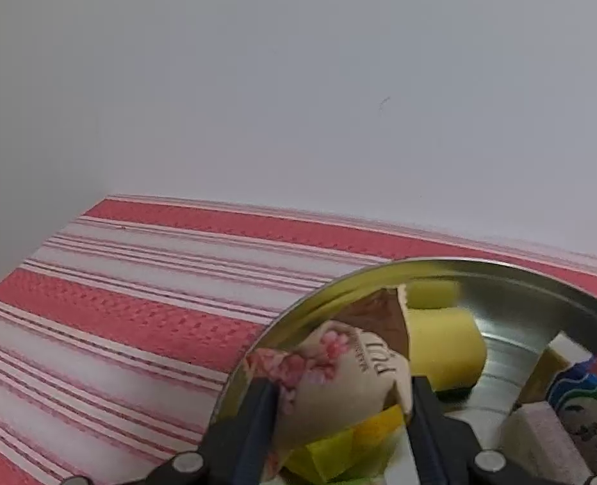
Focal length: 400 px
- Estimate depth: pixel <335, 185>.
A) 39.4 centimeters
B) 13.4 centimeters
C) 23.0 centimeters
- A
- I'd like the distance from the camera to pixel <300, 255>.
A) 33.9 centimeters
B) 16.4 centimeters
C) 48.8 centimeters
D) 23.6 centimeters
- A
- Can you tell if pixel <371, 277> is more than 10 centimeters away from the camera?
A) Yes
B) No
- A
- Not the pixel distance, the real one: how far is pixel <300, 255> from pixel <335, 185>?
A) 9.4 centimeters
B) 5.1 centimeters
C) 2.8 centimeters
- A
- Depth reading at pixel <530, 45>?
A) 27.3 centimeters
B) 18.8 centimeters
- A
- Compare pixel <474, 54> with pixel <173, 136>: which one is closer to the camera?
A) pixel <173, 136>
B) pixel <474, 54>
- B
